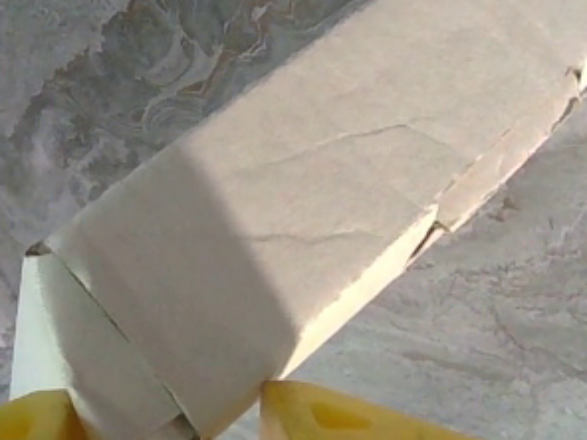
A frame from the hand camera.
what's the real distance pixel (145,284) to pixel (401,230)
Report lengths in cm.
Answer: 3.5 centimetres
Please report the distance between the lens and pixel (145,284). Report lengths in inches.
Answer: 3.7 inches
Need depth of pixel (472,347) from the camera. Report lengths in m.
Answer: 0.279 metres
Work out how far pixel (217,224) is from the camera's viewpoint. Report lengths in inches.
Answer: 3.9 inches
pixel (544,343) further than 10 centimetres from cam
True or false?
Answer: true
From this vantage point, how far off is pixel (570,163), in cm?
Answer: 20.1 centimetres
